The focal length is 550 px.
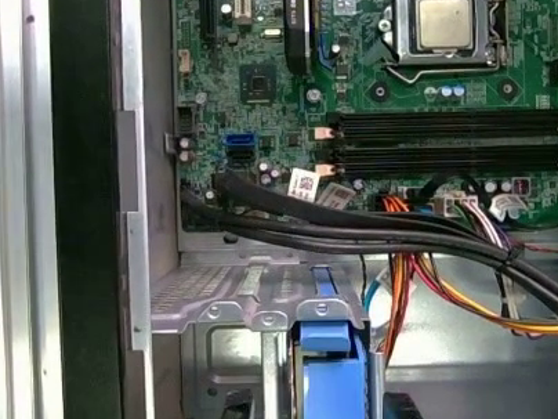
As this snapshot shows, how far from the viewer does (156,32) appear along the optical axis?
28.7cm

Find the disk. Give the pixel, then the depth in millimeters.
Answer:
[332,378], 183 millimeters

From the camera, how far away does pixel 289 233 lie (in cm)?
25.3

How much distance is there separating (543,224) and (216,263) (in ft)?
0.639

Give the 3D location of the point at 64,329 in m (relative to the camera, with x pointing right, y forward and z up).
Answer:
(-0.066, 0.168, -0.037)

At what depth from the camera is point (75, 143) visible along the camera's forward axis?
166 mm

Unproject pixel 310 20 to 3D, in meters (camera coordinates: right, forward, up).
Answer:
(0.014, 0.249, 0.087)

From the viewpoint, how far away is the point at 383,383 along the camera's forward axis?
7.66 inches

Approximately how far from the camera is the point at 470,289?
337 millimetres

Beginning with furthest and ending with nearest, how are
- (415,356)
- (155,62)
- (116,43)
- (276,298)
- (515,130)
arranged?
(415,356) > (515,130) > (155,62) > (276,298) > (116,43)

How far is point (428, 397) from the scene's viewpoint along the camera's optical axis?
339 millimetres

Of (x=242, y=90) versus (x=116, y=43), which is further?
(x=242, y=90)

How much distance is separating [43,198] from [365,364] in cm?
24.5

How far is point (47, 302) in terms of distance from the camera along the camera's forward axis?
0.348m

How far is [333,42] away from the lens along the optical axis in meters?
0.315

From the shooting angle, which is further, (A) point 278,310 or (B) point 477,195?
(B) point 477,195

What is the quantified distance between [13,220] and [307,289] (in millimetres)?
219

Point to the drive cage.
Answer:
[217,299]

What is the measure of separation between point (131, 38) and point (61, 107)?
1.20 inches
